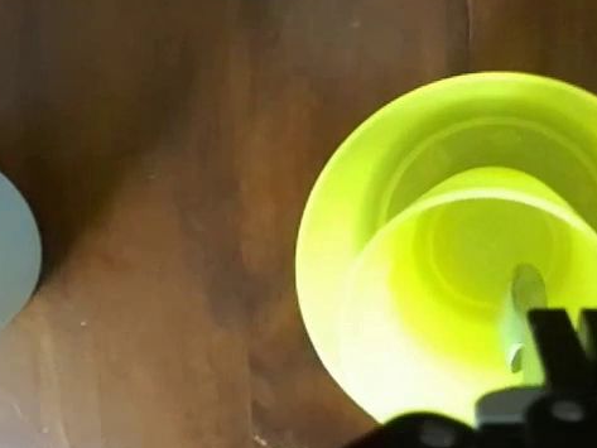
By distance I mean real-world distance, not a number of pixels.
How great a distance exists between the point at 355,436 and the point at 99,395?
0.10m

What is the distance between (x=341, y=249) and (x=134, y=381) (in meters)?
0.12

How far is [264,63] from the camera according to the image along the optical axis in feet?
1.05

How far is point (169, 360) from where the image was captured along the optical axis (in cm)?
35.4

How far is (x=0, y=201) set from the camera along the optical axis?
33.5 cm

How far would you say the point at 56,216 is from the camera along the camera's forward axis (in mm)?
349

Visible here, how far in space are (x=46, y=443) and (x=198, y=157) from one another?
13.4 centimetres

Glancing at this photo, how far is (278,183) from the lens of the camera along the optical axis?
1.076 ft

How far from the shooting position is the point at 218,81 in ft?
1.06

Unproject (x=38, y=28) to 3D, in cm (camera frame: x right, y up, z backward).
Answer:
(-8.7, 6.6, -33.4)

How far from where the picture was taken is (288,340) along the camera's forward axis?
34.2cm

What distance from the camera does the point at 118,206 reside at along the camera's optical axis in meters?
0.34

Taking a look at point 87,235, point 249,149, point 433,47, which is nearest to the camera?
point 433,47

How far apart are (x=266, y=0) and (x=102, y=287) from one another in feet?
0.40

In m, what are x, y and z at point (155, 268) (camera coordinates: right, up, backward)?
(-0.051, -0.016, -0.346)

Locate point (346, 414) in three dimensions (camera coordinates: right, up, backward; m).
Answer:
(0.018, -0.072, -0.344)

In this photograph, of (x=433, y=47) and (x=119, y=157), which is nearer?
(x=433, y=47)

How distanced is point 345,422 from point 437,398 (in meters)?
0.09

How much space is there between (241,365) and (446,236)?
10.1 centimetres

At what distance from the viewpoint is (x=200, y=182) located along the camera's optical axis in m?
0.33

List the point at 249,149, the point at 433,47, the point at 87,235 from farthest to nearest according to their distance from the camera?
the point at 87,235 → the point at 249,149 → the point at 433,47

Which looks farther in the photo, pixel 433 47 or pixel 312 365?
pixel 312 365
